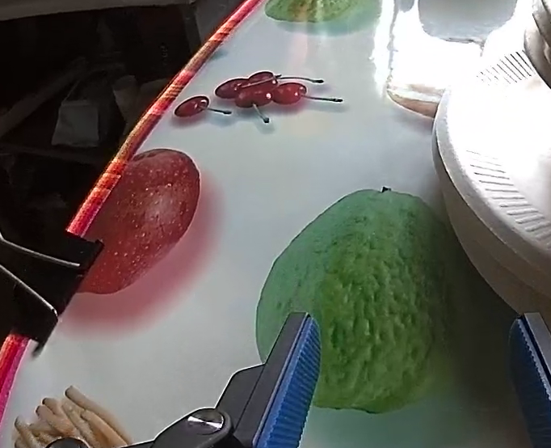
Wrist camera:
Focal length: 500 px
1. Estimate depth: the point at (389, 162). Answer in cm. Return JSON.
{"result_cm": 20.6}
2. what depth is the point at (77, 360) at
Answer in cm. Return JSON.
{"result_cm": 17.1}
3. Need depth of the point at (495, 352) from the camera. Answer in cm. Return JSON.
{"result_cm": 14.2}
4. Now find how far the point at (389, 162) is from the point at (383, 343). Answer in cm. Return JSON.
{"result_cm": 8.4}
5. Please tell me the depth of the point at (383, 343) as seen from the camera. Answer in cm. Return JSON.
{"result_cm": 15.3}
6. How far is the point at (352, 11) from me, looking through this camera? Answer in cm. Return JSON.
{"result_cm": 30.2}
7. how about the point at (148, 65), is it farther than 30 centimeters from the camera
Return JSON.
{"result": true}
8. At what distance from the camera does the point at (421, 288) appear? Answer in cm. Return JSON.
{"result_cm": 16.3}
